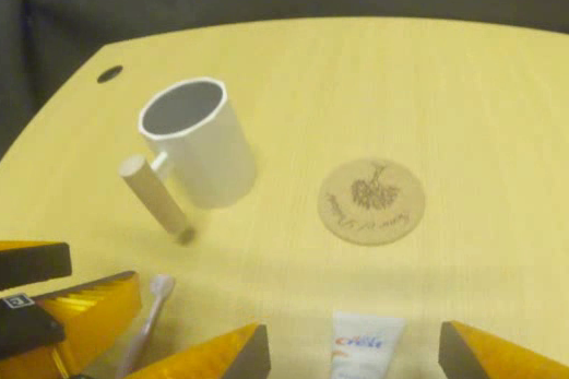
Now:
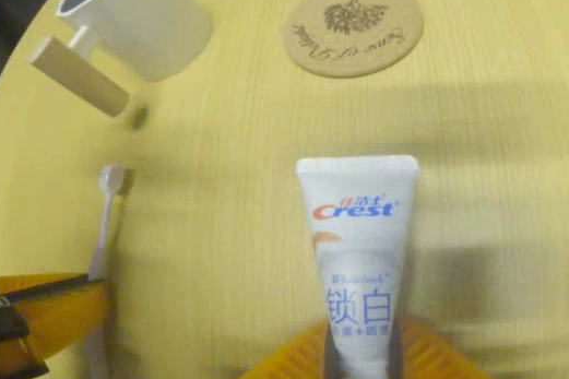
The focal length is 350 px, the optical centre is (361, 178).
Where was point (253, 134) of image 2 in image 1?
[287, 278]
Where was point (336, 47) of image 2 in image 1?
[359, 219]
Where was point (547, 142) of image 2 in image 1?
[501, 307]
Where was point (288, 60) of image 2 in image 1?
[320, 223]
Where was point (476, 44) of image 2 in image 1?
[462, 229]
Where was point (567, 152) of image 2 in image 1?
[515, 314]
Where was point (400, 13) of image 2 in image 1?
[408, 196]
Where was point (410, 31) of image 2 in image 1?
[414, 213]
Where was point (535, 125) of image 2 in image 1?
[494, 294]
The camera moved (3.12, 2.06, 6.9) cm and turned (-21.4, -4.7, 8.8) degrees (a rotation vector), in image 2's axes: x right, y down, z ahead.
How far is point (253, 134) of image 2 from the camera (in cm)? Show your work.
In image 1: (287, 278)
Lens distortion: too large to triangulate
Depth ≈ 17.9 cm
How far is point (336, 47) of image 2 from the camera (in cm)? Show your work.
In image 1: (359, 219)
Lens distortion: too large to triangulate
Depth ≈ 18.4 cm
